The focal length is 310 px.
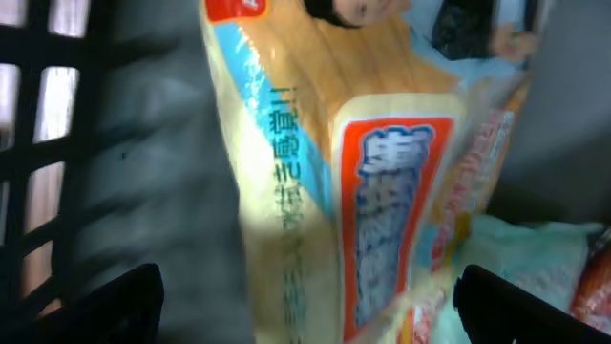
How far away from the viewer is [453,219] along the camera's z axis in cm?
13.0

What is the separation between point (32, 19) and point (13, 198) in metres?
0.06

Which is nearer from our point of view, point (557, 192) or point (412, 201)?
point (412, 201)

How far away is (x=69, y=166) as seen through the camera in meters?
0.12

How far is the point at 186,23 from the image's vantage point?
0.12 m

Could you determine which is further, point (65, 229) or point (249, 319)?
point (249, 319)

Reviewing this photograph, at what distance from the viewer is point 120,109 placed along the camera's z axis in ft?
0.41

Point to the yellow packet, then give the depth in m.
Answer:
[305, 191], 0.090 m

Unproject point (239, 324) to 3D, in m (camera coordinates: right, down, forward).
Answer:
(-0.037, 0.083, 0.169)

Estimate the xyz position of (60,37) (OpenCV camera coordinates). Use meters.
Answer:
(-0.075, -0.041, 0.094)

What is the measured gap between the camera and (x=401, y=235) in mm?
122

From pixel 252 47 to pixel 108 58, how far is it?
0.07 metres

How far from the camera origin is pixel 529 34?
0.330 ft

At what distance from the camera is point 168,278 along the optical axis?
15.5 centimetres

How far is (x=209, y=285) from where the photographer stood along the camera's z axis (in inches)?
6.28

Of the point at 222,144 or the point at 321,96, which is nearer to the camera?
the point at 321,96

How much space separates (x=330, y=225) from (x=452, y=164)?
0.178 ft

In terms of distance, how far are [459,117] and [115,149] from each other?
0.441 feet
